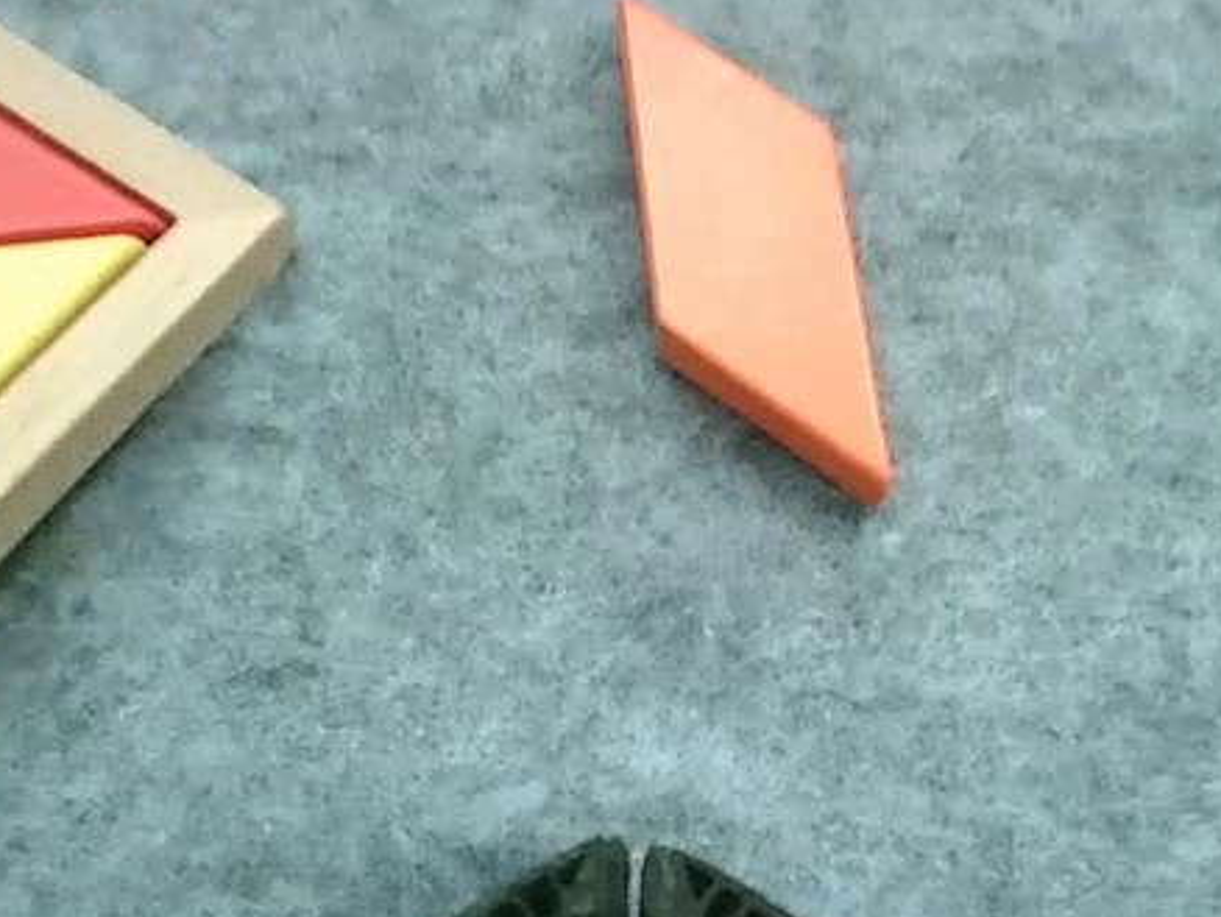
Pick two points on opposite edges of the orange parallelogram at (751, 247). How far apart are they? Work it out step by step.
True span ≈ 2.6 cm
Edge pixels: (645, 266), (851, 230)
Span in pixels = √((851 - 645)² + (266 - 230)²) = 209 px
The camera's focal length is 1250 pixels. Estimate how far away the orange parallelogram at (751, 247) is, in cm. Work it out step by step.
Depth = focal length · true span / span in pixels = 1250 · 2.6 / 209 = 15.6 cm
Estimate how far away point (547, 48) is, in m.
0.173
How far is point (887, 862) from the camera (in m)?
0.143
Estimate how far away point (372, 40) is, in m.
0.174
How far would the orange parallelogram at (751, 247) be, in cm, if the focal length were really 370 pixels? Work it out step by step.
Depth = focal length · true span / span in pixels = 370 · 2.6 / 209 = 4.6 cm
